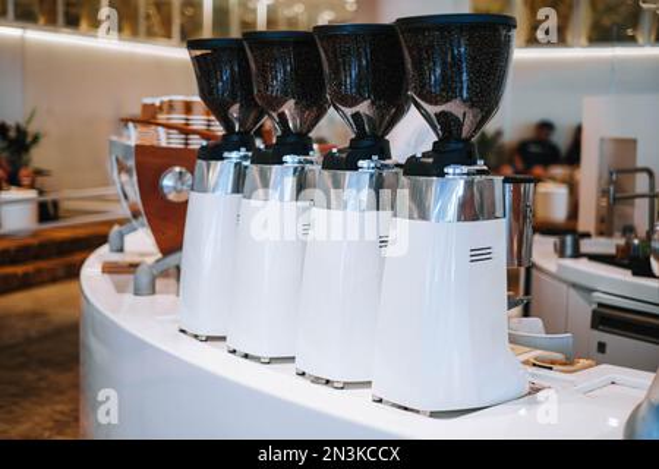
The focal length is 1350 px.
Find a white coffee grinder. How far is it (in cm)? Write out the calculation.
Location: (450, 229)
Opposite edges: (441, 411), (459, 15)
Apparent size = √((459 - 441)² + (411 - 15)²) = 396 px
Physical size ≈ 66.8 cm
Depth = focal length × physical size / apparent size = 1350 × 66.8 / 396 = 227.7 cm
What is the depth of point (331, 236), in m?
2.388
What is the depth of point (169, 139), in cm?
333.2
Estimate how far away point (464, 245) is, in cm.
226.8
